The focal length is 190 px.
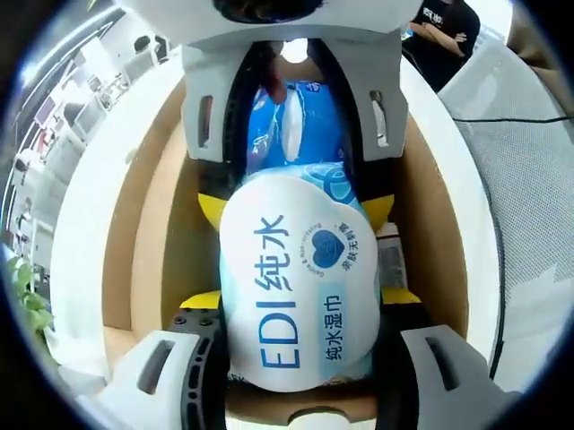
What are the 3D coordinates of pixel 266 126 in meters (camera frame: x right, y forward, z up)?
(-0.023, 0.148, 0.068)

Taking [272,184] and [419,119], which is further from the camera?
[419,119]

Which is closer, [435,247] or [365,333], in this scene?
[365,333]

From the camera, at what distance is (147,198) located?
0.608 ft

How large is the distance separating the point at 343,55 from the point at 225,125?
60 millimetres

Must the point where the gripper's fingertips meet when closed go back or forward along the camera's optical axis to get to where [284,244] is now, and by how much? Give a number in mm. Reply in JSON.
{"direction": "back", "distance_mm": 43}

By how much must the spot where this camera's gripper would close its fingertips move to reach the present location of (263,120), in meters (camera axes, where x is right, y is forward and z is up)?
(-0.025, 0.029, 0.127)

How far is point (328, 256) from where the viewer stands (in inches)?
3.11

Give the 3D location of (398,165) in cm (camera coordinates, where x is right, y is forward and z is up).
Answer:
(8.3, 13.3, 3.4)

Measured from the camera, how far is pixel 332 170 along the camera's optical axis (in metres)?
0.102

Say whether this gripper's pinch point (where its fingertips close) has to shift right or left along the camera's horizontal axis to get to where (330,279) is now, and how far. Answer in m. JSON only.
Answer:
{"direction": "right", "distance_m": 0.018}

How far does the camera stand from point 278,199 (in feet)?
0.290

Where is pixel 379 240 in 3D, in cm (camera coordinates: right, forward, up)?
(6.4, 13.0, -2.4)

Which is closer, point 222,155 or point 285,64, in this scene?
point 222,155

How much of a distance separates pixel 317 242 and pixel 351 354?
56mm

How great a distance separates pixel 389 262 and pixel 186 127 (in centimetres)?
15.3

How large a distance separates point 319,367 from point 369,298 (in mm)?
40

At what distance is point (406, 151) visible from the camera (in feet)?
0.392

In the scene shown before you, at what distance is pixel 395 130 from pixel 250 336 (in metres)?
0.113

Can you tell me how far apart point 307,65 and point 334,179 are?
15.4cm

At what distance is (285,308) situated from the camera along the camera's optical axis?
7.3 centimetres

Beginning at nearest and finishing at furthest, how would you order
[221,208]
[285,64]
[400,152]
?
1. [400,152]
2. [221,208]
3. [285,64]

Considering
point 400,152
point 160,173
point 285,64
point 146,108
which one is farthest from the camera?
point 146,108

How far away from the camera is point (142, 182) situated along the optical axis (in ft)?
0.608

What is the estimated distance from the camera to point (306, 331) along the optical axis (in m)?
0.068

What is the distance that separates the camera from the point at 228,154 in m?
0.086

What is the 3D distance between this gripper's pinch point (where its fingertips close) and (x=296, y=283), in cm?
5.2
